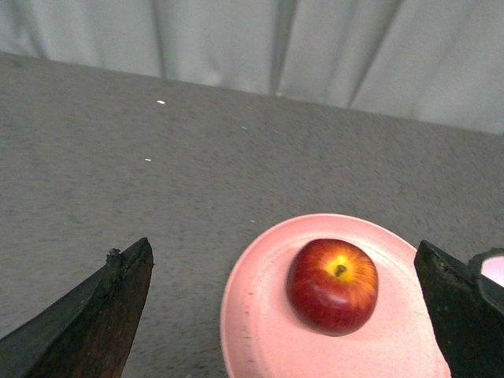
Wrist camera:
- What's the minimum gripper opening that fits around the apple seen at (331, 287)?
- ~0.073 meters.
